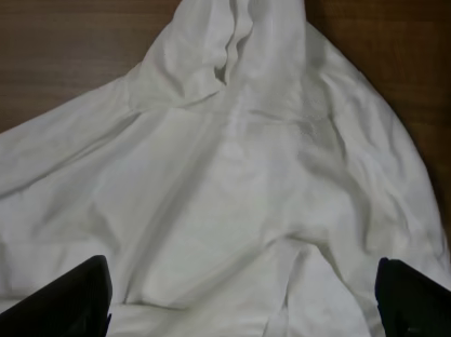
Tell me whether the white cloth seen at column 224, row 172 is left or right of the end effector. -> left
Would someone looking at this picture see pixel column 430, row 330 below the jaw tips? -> yes
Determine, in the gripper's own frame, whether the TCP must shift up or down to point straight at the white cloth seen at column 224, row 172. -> down
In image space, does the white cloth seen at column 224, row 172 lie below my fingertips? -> no
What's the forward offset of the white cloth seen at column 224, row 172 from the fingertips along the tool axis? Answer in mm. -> around 170 mm
